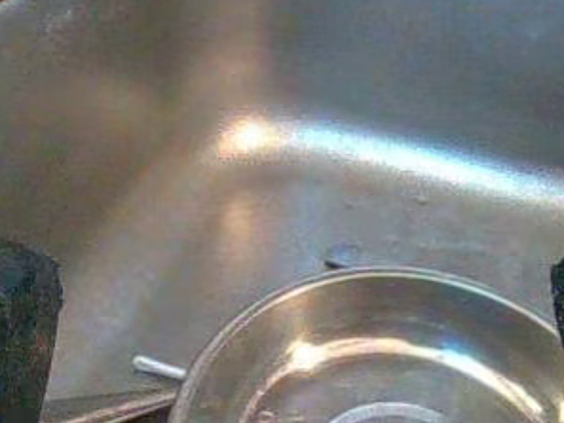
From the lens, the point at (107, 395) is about 30.4 centimetres away.
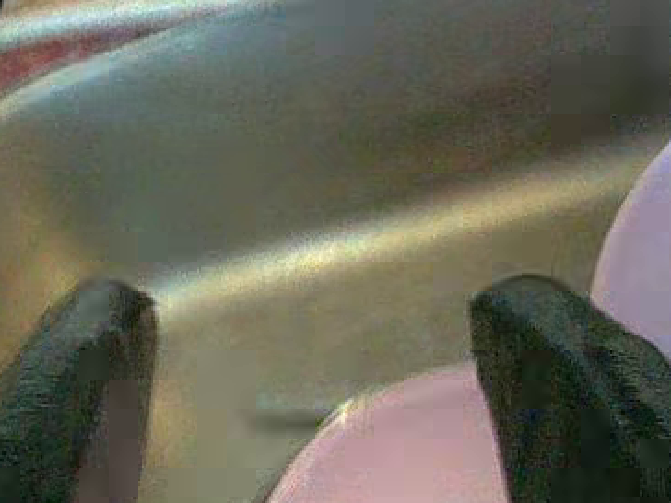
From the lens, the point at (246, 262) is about 37.6 centimetres away.
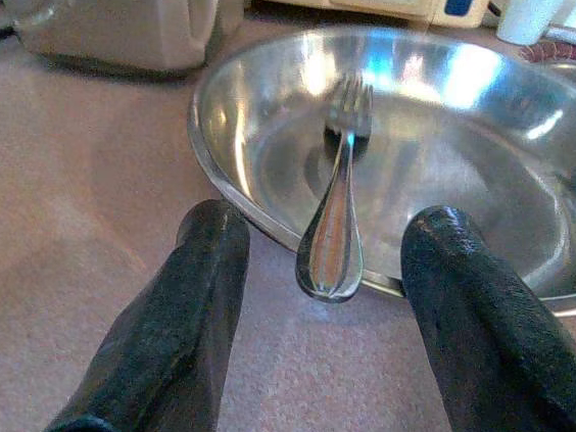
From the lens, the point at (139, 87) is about 24.0 centimetres away.
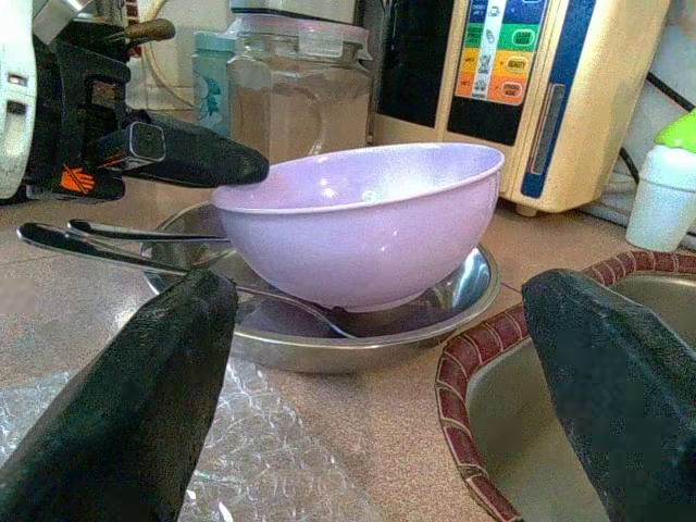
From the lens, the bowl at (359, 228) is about 16.4 centimetres away.
